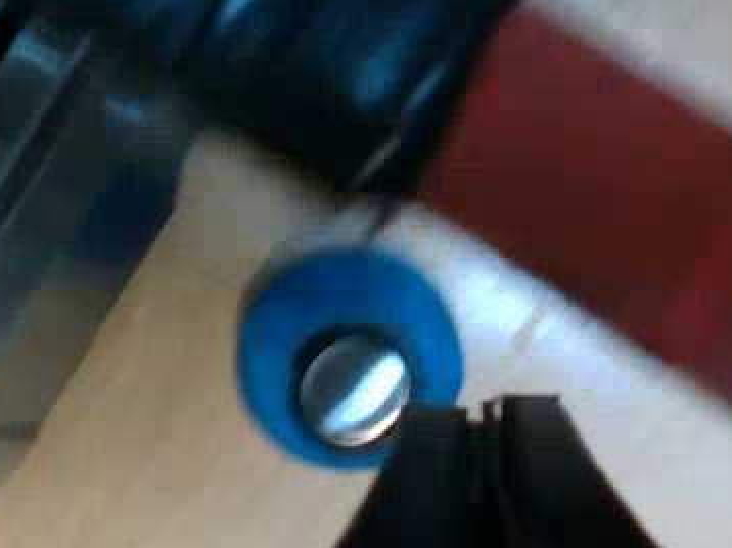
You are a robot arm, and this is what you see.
* **estimated depth of the point at x=135, y=127:** 231 mm
* **the point at x=561, y=512 depth (from camera):** 93 mm
* **estimated depth of the point at x=156, y=360:** 284 mm
* **proximity winner the point at x=76, y=203 vs the point at x=491, y=481:** The point at x=491, y=481
* **closer to camera (the point at x=17, y=305 vs the point at x=487, y=485):** The point at x=487, y=485
